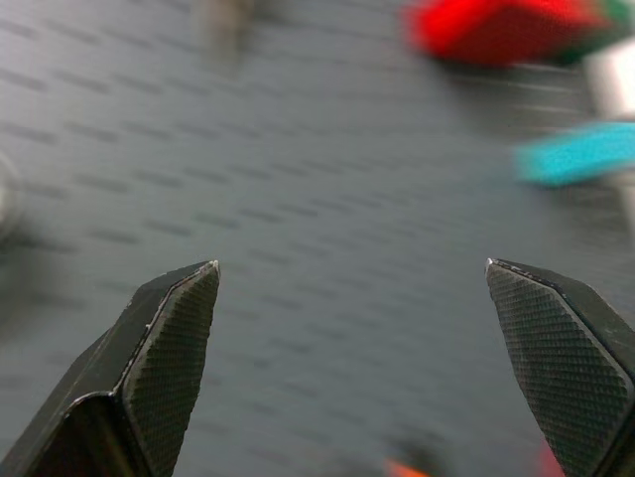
When the point at (283, 157) and the point at (98, 117) are compared by distance to the camera, the closer is the point at (98, 117).
The z-distance from the camera to the point at (174, 225) is 21.4 centimeters.
Between the point at (120, 360) and the point at (174, 225), the distance is 16.2 centimeters.
From the viewpoint of this photo, the point at (34, 85) is 19.3 centimeters away.
From the camera's viewpoint, the closer of the point at (259, 241) and the point at (120, 360) is the point at (120, 360).
The point at (259, 241) and the point at (147, 253) are 6.3 centimeters apart.
